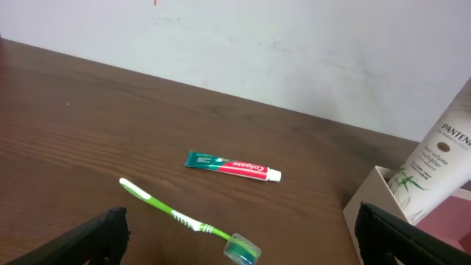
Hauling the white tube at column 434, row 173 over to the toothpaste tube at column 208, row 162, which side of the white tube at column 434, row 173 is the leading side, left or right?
left

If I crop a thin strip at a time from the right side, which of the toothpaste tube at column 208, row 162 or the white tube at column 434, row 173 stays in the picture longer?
the toothpaste tube

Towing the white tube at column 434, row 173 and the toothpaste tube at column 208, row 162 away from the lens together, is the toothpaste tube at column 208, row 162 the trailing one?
no

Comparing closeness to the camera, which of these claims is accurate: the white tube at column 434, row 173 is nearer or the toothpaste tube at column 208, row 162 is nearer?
the white tube is nearer

